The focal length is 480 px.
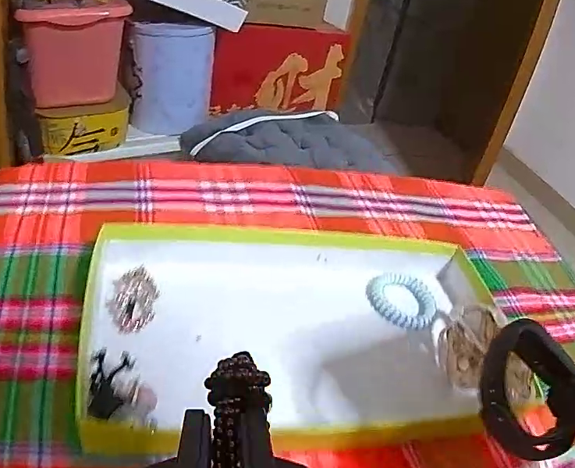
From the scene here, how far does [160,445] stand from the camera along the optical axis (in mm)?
207

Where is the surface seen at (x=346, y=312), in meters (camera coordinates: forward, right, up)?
(0.331, 0.041, -0.054)

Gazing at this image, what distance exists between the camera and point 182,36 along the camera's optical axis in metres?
0.923

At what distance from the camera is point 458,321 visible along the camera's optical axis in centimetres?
31.0

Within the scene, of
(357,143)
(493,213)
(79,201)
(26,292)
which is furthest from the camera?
(357,143)

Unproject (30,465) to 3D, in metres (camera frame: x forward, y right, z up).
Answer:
(0.191, -0.125, -0.112)

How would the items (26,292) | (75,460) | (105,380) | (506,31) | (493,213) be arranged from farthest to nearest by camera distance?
1. (506,31)
2. (493,213)
3. (26,292)
4. (105,380)
5. (75,460)

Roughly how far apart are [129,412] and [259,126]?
862 mm

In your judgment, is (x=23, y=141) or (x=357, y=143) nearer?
(x=23, y=141)

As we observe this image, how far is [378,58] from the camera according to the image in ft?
6.068

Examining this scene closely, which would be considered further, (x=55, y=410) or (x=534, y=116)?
(x=534, y=116)

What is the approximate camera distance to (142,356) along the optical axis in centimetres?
26.0

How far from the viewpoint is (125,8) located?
2.684ft

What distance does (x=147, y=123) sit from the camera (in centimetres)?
103.2

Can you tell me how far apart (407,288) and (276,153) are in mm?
611

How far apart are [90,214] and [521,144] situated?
2.056m

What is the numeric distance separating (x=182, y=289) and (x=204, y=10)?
0.790 m

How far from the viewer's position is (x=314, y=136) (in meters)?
1.040

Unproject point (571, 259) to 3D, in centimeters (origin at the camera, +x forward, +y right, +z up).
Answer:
(160.0, 108.9, -5.9)

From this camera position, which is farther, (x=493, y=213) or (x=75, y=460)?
(x=493, y=213)

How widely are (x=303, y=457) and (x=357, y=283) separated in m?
0.152

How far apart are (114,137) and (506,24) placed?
1.668 metres

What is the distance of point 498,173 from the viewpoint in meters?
2.021
